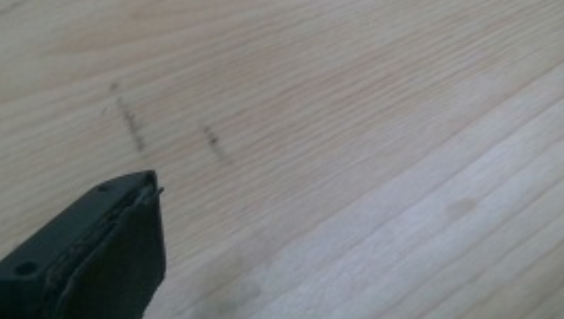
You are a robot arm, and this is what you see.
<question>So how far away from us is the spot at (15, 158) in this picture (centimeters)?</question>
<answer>15.4 cm</answer>
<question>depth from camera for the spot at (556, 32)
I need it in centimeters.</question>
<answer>16.1 cm</answer>
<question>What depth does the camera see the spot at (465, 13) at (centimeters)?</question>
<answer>16.8 cm</answer>
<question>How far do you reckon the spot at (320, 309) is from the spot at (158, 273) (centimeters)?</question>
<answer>5.0 cm</answer>
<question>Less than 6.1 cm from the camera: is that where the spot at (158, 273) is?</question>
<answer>No</answer>
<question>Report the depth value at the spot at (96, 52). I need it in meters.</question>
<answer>0.172 m</answer>
